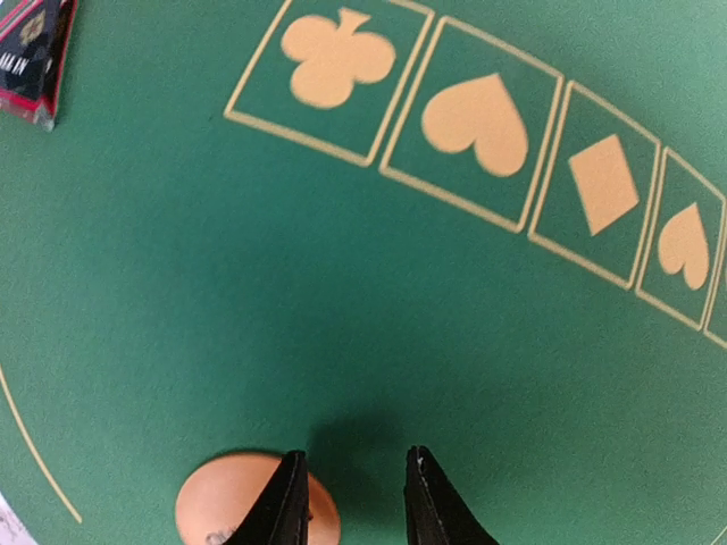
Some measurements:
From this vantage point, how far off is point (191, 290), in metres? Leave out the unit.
0.097
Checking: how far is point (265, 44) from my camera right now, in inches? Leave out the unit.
3.9
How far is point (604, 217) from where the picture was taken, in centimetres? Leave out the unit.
10.3
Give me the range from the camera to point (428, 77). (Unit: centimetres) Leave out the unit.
10.0
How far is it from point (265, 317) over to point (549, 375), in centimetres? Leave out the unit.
8.2
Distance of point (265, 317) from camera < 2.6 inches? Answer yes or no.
no
